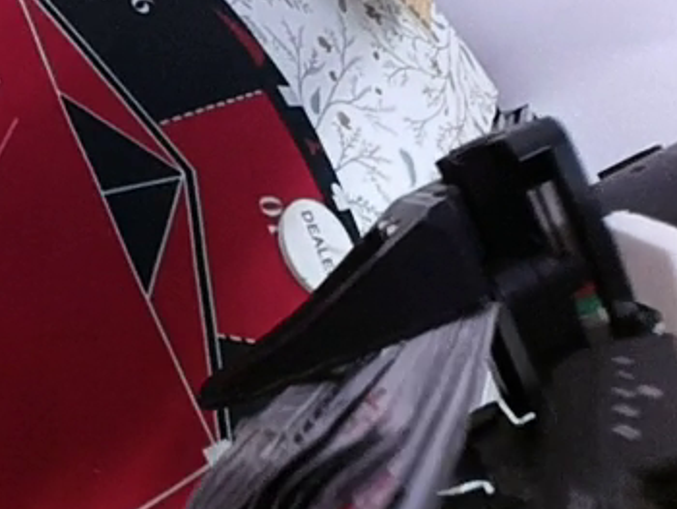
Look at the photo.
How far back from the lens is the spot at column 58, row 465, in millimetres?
168
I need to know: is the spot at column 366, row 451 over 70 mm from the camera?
Yes.
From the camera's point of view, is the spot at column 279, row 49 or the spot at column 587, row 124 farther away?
spot at column 587, row 124
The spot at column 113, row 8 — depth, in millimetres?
258
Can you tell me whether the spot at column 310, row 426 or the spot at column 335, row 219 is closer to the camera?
spot at column 310, row 426
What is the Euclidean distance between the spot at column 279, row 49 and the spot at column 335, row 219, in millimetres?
106
